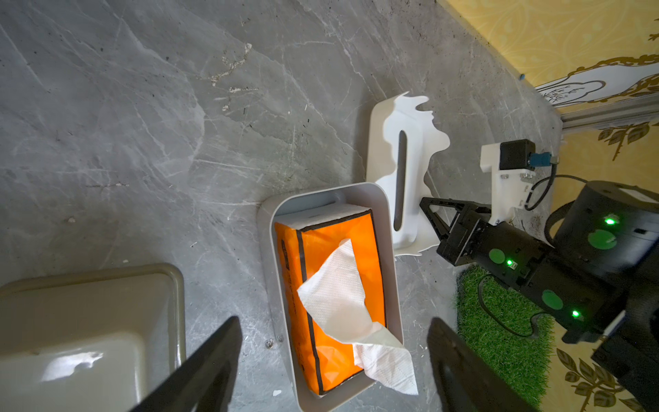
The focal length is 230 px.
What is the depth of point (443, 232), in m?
0.34
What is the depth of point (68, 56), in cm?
19.0
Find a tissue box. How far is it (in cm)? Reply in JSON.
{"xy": [312, 230], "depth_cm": 20.2}
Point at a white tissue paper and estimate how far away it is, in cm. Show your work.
Location: (333, 295)
Endpoints: (322, 264), (386, 386)
Size in the image = sqrt((386 - 322)**2 + (386 - 264)**2) = 138 px
True size ~ 12.1 cm
Distance = focal length * true size / size in the image = 230 * 12.1 / 138 = 20.2 cm
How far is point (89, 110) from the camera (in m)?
0.20
